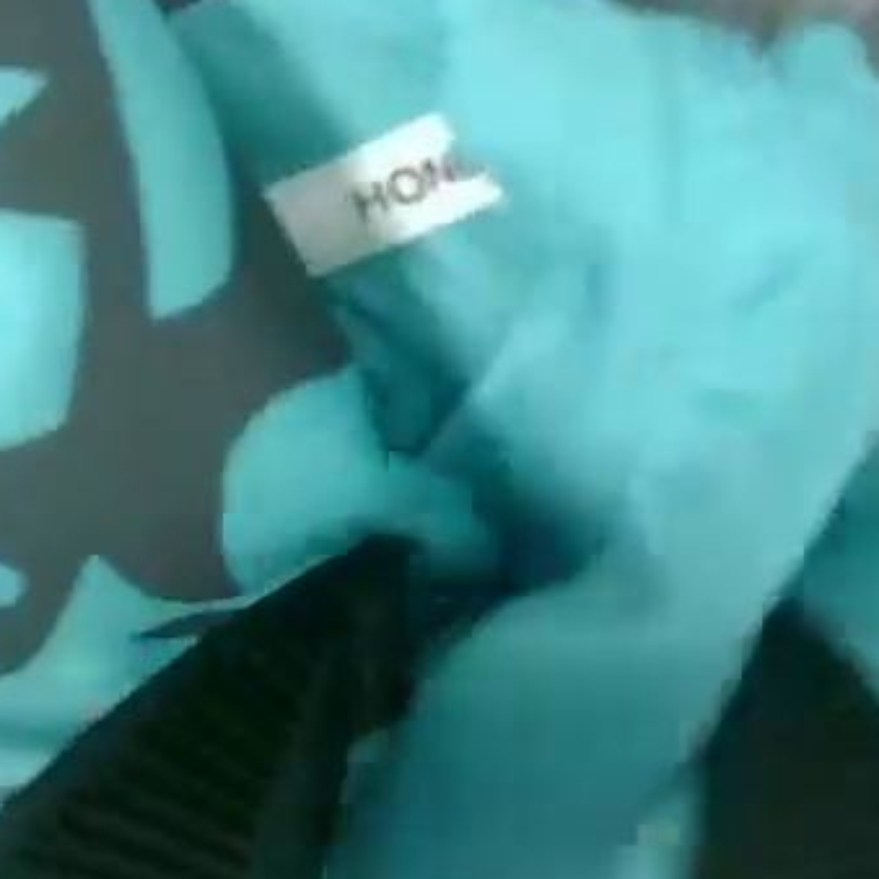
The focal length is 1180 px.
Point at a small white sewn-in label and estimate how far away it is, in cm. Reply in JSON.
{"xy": [400, 187], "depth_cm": 12.6}
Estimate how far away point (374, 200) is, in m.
0.126
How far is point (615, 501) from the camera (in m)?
0.121
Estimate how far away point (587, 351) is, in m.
0.121
